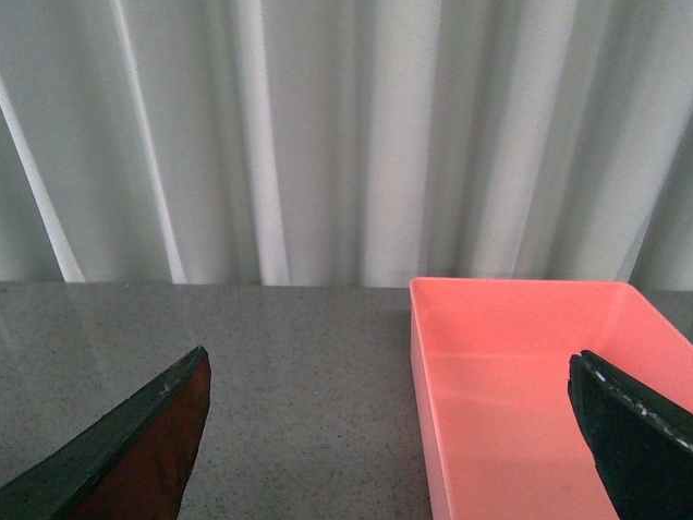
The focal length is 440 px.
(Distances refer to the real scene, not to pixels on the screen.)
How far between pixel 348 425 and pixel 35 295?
51.4 centimetres

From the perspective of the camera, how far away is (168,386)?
0.269ft

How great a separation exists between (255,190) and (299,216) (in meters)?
0.069

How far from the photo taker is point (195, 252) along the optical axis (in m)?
0.641

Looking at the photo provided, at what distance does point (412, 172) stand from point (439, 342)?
0.223m

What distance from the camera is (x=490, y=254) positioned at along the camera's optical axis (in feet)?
2.058

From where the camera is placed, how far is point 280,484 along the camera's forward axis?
373 mm

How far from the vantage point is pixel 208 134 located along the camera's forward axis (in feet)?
1.887

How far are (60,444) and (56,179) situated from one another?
1.164 feet

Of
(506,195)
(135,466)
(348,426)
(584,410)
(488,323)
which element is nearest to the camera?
(135,466)

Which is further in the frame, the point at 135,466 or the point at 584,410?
the point at 584,410

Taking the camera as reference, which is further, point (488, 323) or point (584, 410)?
point (488, 323)

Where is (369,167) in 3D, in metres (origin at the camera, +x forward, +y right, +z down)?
(0.582, 0.031, -0.124)

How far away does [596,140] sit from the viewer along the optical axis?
1.843 ft

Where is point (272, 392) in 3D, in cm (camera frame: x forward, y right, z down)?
(46.6, -7.9, 14.3)

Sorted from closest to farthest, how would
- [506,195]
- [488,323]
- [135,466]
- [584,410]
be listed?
[135,466] → [584,410] → [488,323] → [506,195]

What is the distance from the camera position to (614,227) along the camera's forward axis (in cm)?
58.6

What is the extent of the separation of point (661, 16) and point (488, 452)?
499 millimetres

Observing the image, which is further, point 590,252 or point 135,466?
point 590,252

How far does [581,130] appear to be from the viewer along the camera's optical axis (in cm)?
55.9

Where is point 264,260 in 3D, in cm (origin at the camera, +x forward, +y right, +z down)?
(64.8, -12.3, 0.0)

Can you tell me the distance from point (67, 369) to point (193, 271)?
211mm

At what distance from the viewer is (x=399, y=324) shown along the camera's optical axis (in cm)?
57.6
